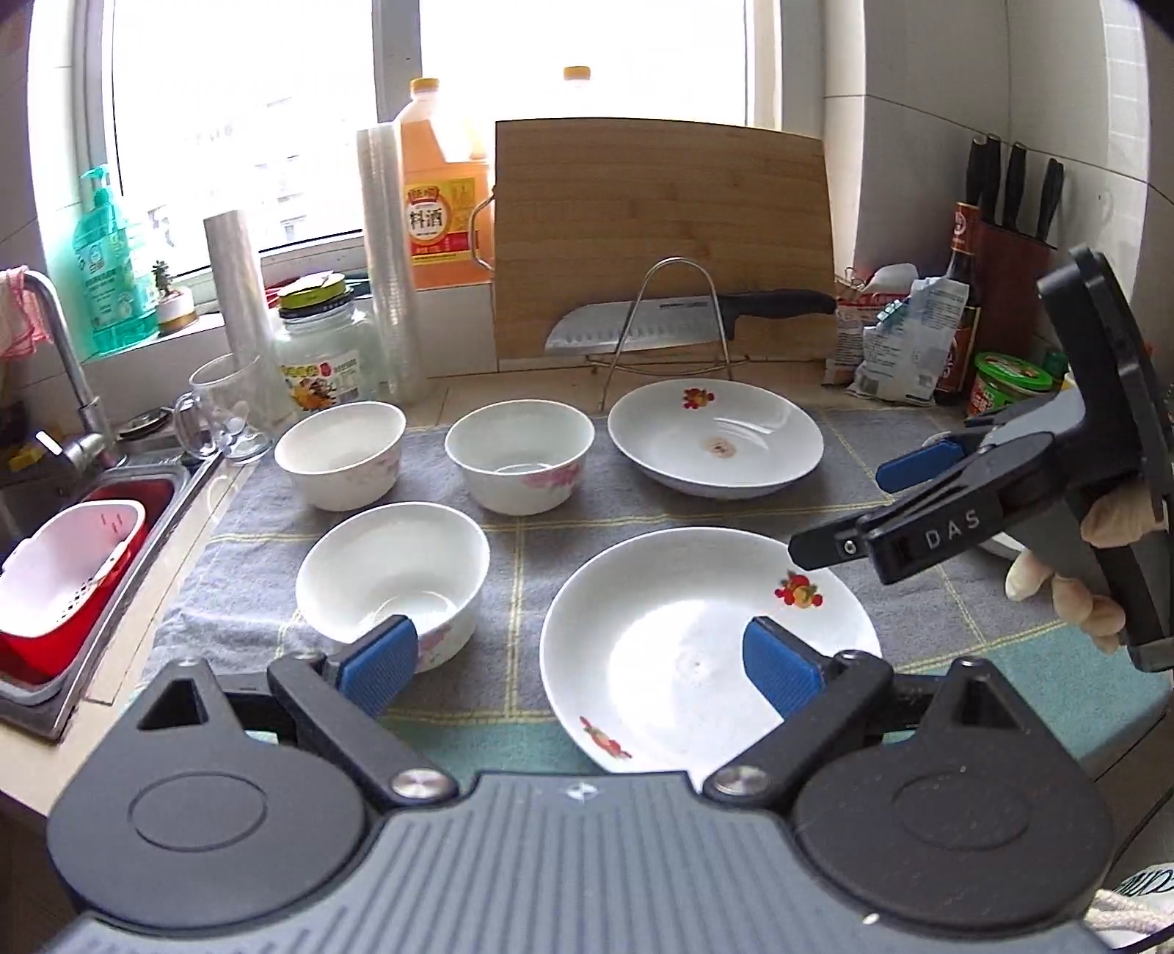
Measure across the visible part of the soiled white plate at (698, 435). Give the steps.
Actual span: about 17.8 cm
Edges: (609, 429), (823, 448)
Apparent span = sqrt((823 - 609)^2 + (448 - 429)^2) = 215 px
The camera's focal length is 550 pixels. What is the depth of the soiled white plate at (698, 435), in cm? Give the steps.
Distance = focal length * actual span / apparent span = 550 * 17.8 / 215 = 45.5 cm
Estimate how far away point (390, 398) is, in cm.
56.8
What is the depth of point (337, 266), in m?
0.633
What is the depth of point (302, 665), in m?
0.089
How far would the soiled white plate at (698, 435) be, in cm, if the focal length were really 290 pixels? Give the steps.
Distance = focal length * actual span / apparent span = 290 * 17.8 / 215 = 24.0 cm
